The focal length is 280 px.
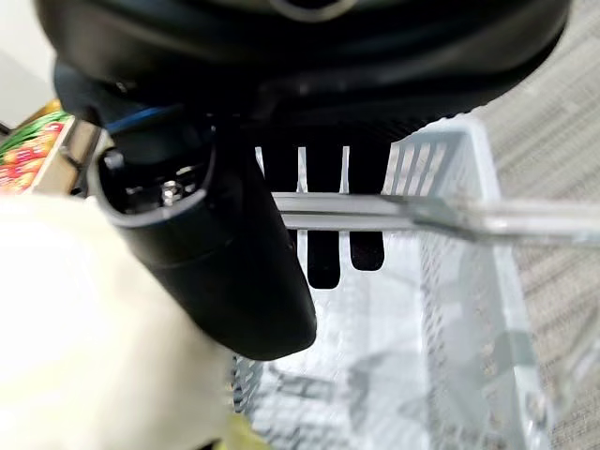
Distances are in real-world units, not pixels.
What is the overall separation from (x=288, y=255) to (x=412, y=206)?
6.8 cm

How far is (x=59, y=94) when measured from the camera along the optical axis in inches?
2.18

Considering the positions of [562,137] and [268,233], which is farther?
[562,137]

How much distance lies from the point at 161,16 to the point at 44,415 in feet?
0.316

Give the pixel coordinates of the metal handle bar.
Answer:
(470, 217)

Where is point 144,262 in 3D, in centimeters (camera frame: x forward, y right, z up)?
(6.1, -3.4, -0.6)

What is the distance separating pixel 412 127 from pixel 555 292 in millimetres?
700

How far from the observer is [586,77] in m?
0.722

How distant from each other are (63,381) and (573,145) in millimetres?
957

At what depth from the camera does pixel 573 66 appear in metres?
0.756

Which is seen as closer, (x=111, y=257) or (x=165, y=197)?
(x=165, y=197)

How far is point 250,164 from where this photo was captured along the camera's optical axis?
62mm

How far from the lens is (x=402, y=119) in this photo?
6.4 centimetres

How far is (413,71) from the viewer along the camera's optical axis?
53 millimetres

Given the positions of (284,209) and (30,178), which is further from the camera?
(30,178)

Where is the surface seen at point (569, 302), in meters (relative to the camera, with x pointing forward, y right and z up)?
(0.542, 0.512, -0.132)

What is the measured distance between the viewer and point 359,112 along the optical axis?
6.1 centimetres

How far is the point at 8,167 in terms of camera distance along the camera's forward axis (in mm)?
676
